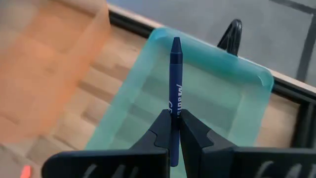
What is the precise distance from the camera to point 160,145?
6.1 centimetres

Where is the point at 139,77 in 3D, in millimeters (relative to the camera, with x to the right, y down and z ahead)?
(-37, -19, 269)

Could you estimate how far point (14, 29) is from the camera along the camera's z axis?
32.4 centimetres

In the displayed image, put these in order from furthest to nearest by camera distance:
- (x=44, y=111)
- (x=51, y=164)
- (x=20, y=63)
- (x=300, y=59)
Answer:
(x=300, y=59) → (x=20, y=63) → (x=44, y=111) → (x=51, y=164)

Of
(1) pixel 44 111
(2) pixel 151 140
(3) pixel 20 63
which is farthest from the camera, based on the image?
(3) pixel 20 63

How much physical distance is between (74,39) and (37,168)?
23.5 centimetres

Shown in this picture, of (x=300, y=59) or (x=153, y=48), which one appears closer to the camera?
(x=153, y=48)

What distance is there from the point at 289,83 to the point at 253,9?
1.329 meters

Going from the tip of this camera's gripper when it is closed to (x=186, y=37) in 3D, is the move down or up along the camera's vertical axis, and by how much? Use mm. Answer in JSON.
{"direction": "up", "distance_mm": 99}

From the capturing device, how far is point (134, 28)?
1.012ft

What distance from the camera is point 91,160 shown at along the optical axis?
3.5 centimetres

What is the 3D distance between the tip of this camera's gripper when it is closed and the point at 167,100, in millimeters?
170

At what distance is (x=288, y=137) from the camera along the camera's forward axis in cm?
26.2

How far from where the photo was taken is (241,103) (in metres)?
0.277

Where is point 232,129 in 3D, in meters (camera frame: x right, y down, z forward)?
(0.118, 0.066, 0.265)

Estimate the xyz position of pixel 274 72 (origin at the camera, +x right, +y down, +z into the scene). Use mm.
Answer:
(205, -30, 288)

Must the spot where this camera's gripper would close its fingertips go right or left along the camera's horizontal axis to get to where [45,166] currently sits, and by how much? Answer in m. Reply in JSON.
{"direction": "left", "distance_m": 0.037}

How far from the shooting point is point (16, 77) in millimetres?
293

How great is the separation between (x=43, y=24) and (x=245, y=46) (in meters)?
1.254

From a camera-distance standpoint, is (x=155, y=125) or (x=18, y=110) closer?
(x=155, y=125)

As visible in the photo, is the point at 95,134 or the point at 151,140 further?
the point at 95,134

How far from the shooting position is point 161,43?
0.272 meters

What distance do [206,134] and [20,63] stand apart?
37.6 centimetres

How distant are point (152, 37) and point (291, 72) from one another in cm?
131.9

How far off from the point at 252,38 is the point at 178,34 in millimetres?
1215

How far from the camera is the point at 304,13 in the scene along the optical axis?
1.303m

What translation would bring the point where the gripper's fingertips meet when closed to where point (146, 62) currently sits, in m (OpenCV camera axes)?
(-0.036, -0.064, 0.156)
